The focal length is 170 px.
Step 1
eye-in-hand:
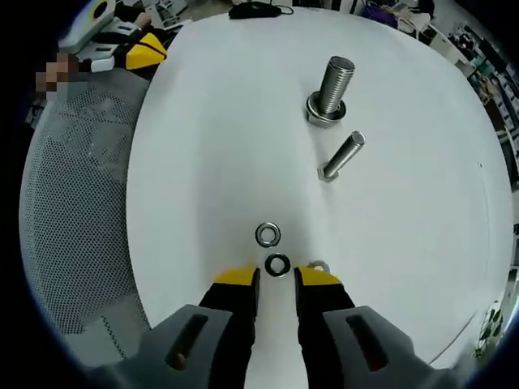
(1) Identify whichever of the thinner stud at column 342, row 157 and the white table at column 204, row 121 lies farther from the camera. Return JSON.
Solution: {"result": "white table"}
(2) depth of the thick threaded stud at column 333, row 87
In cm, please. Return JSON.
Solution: {"result_cm": 10.1}
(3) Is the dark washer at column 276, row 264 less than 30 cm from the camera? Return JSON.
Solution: {"result": true}
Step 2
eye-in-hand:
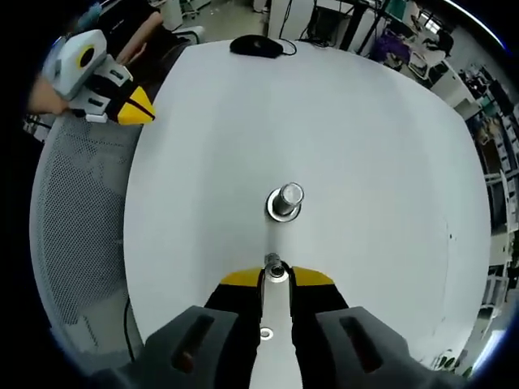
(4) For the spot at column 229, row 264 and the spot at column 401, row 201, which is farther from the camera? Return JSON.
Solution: {"result": "spot at column 401, row 201"}
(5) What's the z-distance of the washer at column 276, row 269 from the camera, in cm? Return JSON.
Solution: {"result_cm": 12.8}
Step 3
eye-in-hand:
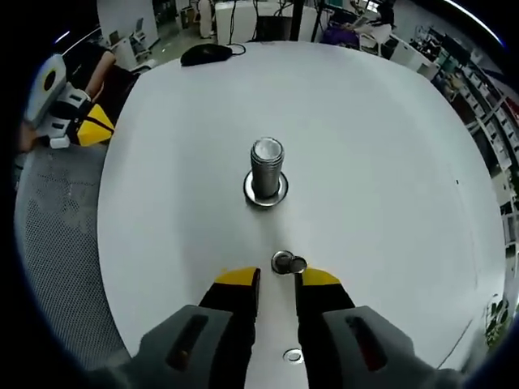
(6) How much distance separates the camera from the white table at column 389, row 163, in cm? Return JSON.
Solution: {"result_cm": 17.7}
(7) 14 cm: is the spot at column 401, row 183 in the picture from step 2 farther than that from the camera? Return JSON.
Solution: {"result": true}
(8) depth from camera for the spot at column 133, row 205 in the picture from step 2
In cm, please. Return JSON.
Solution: {"result_cm": 18.1}
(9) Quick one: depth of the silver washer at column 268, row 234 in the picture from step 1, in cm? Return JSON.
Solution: {"result_cm": 12.8}
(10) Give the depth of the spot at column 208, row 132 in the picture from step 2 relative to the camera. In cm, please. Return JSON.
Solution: {"result_cm": 21.1}
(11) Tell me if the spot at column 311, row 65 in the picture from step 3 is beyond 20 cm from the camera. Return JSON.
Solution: {"result": true}
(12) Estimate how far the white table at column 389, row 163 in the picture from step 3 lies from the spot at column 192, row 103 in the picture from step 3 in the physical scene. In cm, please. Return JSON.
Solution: {"result_cm": 27.9}
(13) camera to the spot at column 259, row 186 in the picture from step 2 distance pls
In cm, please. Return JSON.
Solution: {"result_cm": 19.6}
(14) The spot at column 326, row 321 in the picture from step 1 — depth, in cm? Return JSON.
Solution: {"result_cm": 5.2}
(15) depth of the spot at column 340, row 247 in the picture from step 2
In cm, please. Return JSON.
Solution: {"result_cm": 18.4}
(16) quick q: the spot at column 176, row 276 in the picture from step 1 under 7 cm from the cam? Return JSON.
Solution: {"result": false}
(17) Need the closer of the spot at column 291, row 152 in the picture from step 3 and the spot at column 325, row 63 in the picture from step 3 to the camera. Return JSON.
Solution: {"result": "spot at column 291, row 152 in the picture from step 3"}
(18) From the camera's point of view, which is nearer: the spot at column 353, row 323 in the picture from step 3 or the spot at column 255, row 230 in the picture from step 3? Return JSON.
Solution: {"result": "spot at column 353, row 323 in the picture from step 3"}
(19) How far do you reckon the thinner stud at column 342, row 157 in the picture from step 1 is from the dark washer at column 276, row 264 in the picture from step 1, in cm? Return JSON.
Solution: {"result_cm": 9.0}
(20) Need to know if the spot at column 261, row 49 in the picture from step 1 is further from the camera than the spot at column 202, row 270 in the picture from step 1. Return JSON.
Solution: {"result": true}
